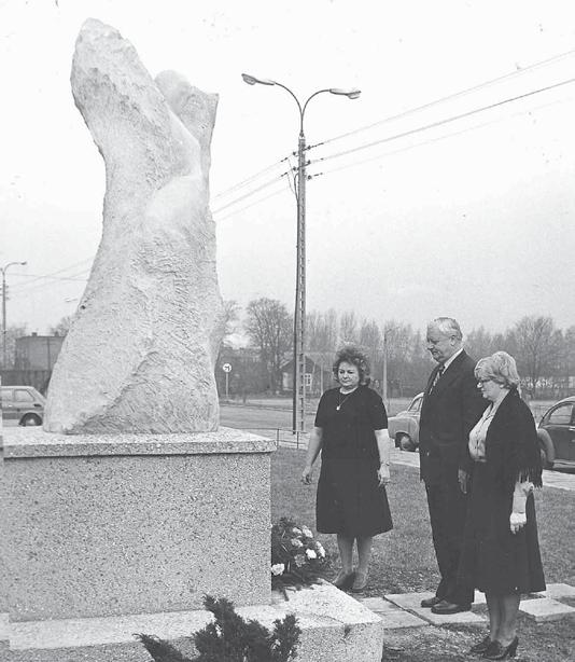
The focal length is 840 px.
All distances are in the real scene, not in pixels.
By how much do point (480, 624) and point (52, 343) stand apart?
21.7m

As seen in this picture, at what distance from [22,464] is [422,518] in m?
6.50

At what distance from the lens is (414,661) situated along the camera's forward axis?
475cm

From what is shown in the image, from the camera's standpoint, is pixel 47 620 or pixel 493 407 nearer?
pixel 47 620

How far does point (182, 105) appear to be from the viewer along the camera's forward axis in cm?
553

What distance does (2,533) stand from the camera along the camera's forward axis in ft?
13.2

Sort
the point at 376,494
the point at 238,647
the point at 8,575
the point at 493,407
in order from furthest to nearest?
the point at 376,494 → the point at 493,407 → the point at 8,575 → the point at 238,647

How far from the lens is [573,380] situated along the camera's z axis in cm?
5303

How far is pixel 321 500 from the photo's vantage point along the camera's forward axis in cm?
624

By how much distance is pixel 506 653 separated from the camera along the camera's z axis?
4.82 metres

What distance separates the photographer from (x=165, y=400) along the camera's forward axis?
4613 mm

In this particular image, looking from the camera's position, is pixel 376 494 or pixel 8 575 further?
pixel 376 494

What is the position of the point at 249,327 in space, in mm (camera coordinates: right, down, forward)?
(-3285, -324, 72125)

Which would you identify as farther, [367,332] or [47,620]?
[367,332]

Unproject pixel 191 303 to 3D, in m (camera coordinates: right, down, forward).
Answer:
(-0.56, -0.16, 4.86)

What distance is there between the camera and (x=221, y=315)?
202 inches

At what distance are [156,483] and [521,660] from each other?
2417 millimetres

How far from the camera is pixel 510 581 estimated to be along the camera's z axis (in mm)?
4875

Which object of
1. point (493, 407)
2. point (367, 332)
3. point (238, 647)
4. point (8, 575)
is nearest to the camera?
point (238, 647)

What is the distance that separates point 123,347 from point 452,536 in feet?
8.96

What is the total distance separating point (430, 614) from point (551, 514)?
16.4 ft

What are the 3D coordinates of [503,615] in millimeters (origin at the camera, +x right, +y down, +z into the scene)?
(1273, 1673, 4949)

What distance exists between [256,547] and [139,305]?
4.80ft
